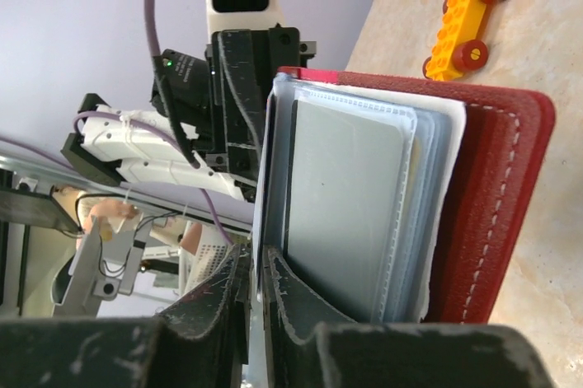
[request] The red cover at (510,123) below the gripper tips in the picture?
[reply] No.
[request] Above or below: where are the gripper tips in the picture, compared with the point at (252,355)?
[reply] In the picture, the gripper tips are above the point at (252,355).
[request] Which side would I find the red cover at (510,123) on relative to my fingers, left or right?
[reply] Pretty sure it's right.
